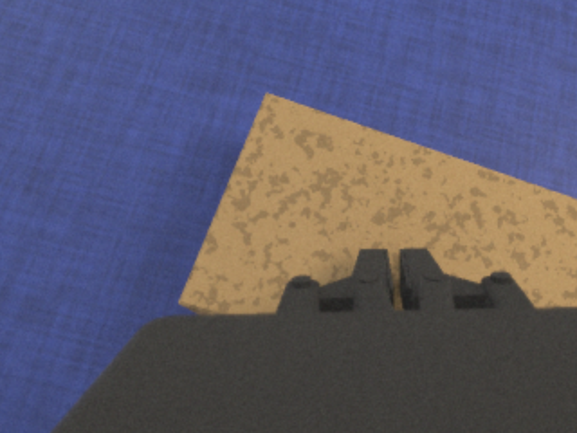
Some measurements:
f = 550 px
quick q: the box at pixel (381, 199) under 90 millimeters from the cam?
A. No
B. Yes
A

How far into the scene is the spot at pixel (366, 233), counting from the camera?
A. 162 millimeters
B. 75 millimeters
C. 110 millimeters
A

Measure the straight-line distance from the spot at pixel (125, 31) to the box at pixel (381, 199).
A. 233 millimeters
B. 124 millimeters
B

Quick one: depth of the spot at pixel (148, 222)?
A. 342 millimeters
B. 200 millimeters
B

